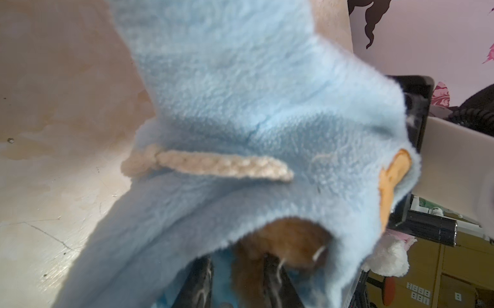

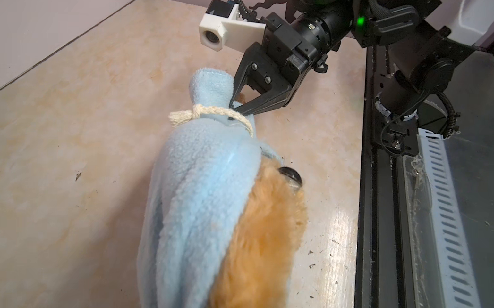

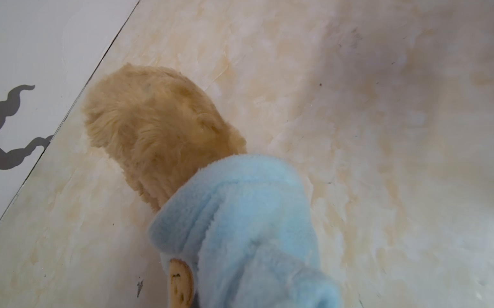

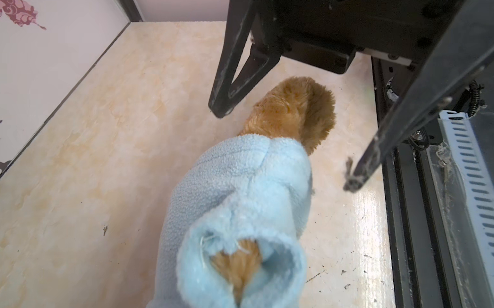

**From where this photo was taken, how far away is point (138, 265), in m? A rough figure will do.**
0.31 m.

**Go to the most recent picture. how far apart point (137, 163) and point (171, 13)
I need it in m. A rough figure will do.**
0.56 m.

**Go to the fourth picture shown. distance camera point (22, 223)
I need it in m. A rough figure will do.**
0.36 m.

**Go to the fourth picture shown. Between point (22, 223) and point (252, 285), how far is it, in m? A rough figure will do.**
0.49 m.

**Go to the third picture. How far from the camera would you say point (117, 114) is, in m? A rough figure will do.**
0.10 m.

